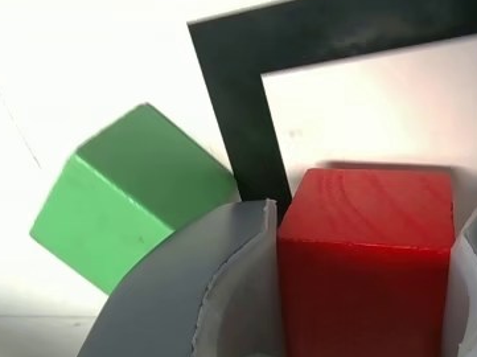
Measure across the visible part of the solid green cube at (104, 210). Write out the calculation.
Actual size ≈ 5.6 cm
Edges: (52, 251), (195, 142)
Size in pixels = √((195 − 52)² + (251 − 142)²) = 180 px
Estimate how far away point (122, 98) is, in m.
0.17
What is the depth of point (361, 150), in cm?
15.4
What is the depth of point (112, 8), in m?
0.15
